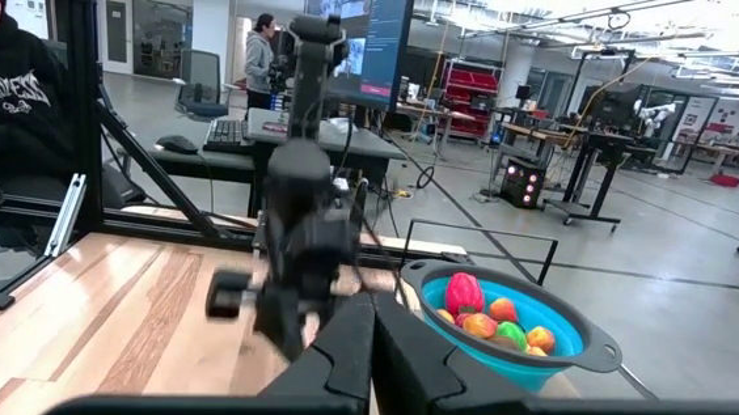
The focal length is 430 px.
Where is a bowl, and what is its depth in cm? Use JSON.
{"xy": [587, 348], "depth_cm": 42.7}
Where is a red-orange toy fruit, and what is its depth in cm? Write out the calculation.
Position in the image: (477, 325)
Endpoints: (466, 318), (494, 332)
Apparent span = sqrt((494 - 466)^2 + (332 - 318)^2) = 31 px
Actual span: about 3.2 cm
Depth = focal length * actual span / apparent span = 430 * 3.2 / 31 = 44.4 cm
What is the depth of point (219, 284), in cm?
36.9
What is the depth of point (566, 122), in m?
4.558
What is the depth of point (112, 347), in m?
0.506
